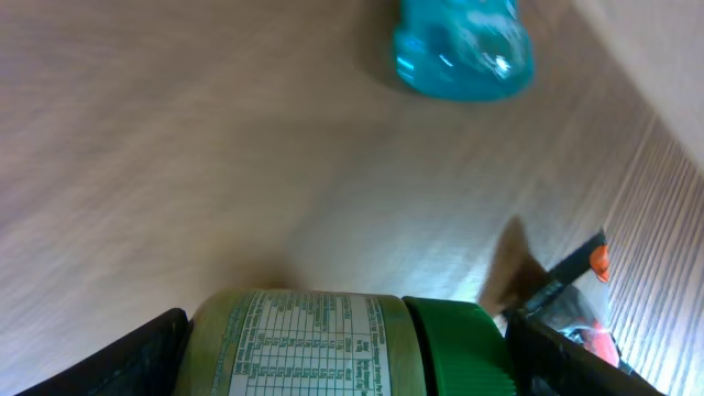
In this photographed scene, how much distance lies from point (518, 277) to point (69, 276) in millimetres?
236

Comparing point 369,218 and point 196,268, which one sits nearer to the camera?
point 196,268

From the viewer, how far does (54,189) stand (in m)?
0.14

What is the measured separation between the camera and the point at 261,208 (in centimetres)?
17.2

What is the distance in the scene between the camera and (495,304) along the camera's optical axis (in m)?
0.22

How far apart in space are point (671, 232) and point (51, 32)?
430mm

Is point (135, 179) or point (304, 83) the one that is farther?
point (304, 83)

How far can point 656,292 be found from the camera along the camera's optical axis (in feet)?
0.91

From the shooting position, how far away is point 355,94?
0.650 feet

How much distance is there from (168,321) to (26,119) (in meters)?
0.12

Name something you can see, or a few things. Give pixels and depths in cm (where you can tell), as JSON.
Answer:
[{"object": "green-capped bottle", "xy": [298, 337]}, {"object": "blue bottle", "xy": [462, 50], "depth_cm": 18.9}]

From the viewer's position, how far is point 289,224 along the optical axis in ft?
0.58

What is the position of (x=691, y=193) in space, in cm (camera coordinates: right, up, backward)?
(30.1, 0.4, -31.0)

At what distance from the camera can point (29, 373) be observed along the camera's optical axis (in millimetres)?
133

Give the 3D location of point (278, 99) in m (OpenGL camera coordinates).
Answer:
(-0.035, 0.050, -0.181)

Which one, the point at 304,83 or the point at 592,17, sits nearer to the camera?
the point at 304,83

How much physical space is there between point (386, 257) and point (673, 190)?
28.1 cm

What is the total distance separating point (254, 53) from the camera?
18.0 centimetres
